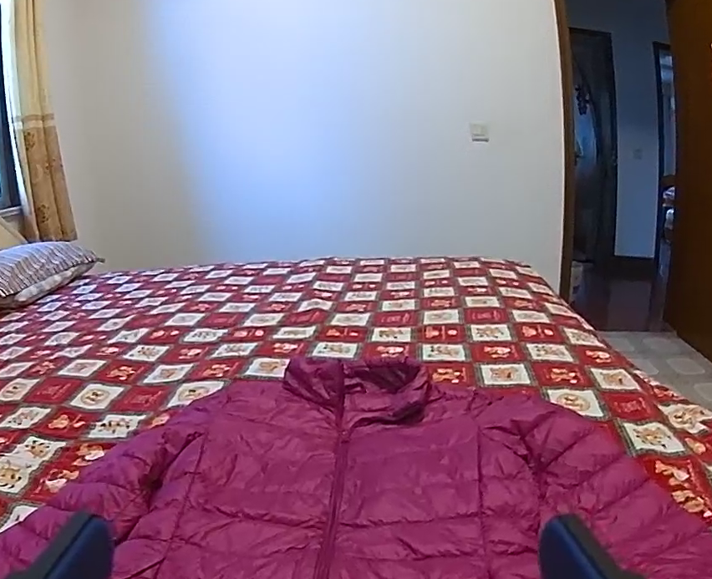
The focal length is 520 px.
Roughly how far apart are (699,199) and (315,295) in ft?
7.455

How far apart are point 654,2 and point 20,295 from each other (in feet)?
16.371

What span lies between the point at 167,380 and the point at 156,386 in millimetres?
27

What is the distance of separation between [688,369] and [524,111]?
4.969ft

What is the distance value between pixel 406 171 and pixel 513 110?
63.3cm

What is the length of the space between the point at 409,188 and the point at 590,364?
1.798 meters

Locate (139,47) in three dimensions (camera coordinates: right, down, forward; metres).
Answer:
(-1.081, -1.306, 2.285)

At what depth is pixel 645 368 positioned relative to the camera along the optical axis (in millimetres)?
2238

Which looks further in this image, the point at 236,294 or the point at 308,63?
the point at 308,63

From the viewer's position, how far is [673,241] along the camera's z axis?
264.0cm

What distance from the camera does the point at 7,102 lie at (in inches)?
69.76

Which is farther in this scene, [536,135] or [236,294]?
[536,135]

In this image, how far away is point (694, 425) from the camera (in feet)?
2.009

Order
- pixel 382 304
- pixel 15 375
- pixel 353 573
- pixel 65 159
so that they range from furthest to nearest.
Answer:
pixel 65 159, pixel 382 304, pixel 15 375, pixel 353 573

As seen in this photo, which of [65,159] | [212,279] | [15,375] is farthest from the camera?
[65,159]

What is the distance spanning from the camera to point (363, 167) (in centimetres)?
247.3

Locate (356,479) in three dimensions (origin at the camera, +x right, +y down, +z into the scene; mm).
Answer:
(2, 202, 522)

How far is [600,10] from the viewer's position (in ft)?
11.555

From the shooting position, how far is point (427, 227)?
254.4cm

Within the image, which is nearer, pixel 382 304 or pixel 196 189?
pixel 382 304

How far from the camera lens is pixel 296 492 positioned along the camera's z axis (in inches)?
19.51

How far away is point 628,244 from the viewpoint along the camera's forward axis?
13.303 feet

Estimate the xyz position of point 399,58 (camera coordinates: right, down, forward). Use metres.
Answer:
(0.224, -1.136, 2.323)
